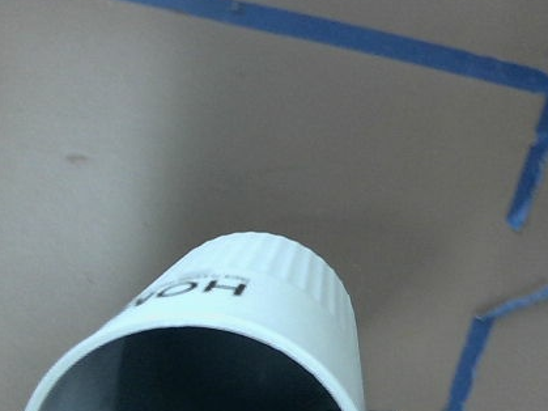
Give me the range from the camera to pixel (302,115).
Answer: about 255 mm
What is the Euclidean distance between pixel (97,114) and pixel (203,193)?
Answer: about 54 mm
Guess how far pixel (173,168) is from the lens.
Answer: about 261 mm
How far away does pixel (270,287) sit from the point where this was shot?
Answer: about 156 mm
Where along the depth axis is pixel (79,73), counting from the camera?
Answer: about 257 mm
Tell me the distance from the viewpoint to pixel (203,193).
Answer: about 262 mm
